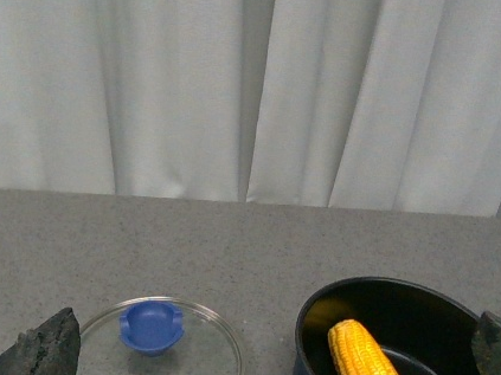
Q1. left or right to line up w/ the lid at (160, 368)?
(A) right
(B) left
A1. B

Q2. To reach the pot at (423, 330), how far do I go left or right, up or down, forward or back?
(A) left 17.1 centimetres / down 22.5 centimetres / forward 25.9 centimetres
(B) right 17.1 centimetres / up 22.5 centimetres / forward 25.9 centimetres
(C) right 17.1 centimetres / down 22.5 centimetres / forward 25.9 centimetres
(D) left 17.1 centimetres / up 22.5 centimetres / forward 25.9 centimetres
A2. C

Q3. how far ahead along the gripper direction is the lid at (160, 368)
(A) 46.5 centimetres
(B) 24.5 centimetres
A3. B

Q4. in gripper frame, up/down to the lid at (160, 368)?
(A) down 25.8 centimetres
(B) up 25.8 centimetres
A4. A

